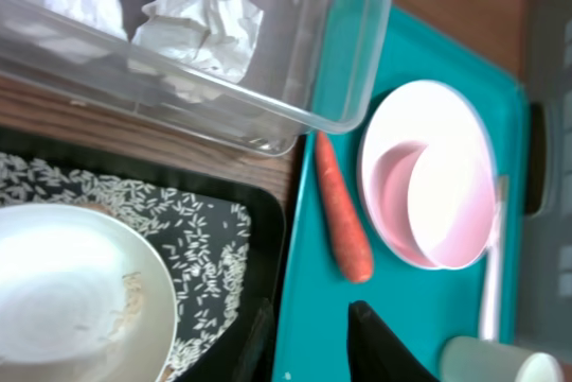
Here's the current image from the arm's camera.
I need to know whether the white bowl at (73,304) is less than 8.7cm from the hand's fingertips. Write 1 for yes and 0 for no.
0

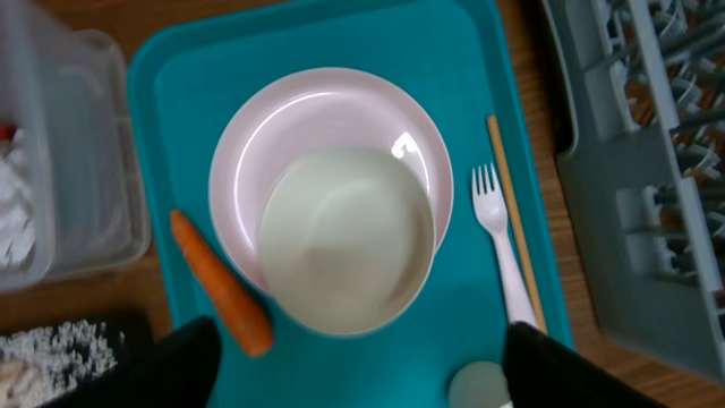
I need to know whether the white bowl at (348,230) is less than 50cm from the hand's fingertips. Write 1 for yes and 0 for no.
1

